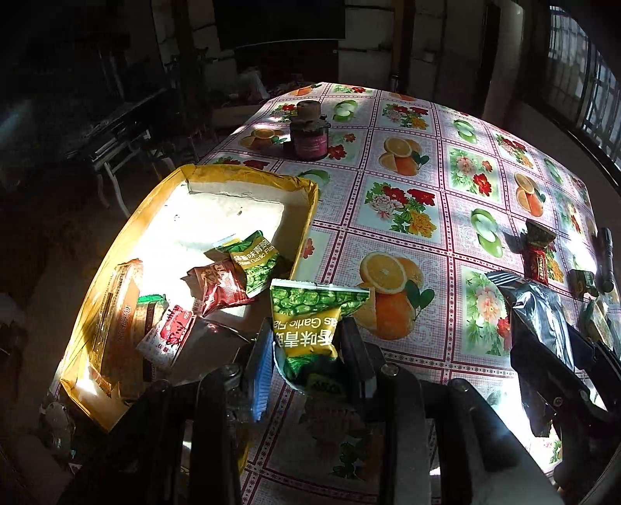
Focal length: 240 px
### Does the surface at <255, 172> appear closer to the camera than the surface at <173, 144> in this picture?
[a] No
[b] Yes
b

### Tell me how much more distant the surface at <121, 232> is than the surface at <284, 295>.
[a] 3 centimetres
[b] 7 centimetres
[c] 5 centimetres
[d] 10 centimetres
b

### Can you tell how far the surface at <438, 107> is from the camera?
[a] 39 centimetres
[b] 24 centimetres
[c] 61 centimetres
a

